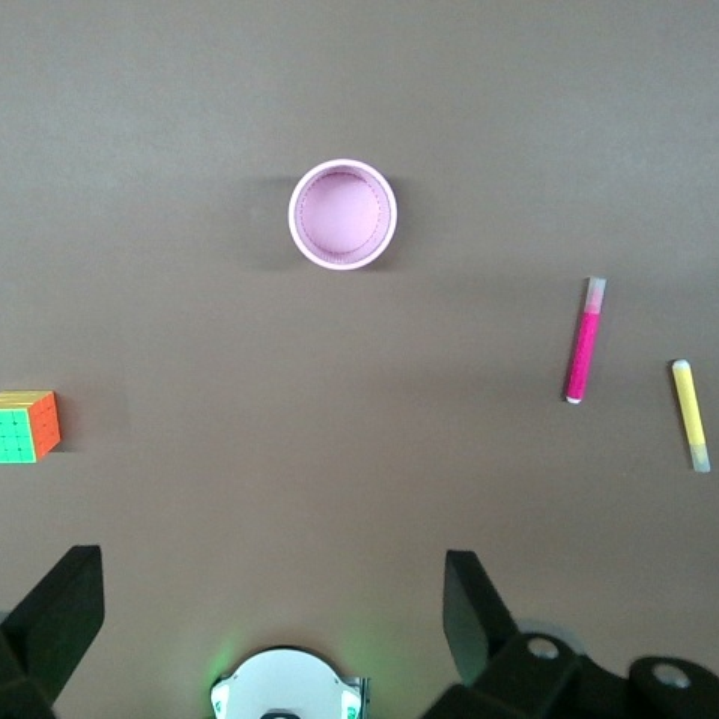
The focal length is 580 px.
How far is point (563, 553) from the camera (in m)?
0.664
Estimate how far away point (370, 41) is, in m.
0.532
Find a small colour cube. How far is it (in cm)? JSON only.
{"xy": [17, 423], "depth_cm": 57.8}
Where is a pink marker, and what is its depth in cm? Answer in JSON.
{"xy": [596, 283], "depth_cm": 58.2}
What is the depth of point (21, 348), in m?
0.618
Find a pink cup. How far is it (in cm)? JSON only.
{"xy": [343, 202], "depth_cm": 56.2}
